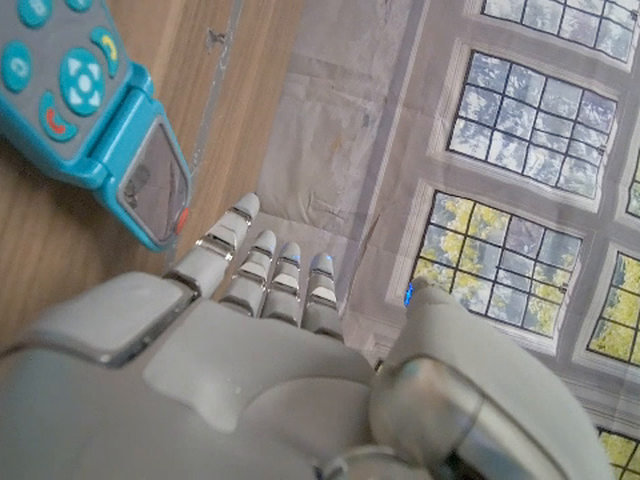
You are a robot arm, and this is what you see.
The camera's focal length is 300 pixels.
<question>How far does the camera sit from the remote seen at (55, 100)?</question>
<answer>approx. 8.7 cm</answer>
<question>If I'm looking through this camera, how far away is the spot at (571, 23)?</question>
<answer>approx. 55.8 cm</answer>
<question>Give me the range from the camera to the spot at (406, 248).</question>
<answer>approx. 50.4 cm</answer>
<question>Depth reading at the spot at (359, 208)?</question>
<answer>approx. 50.6 cm</answer>
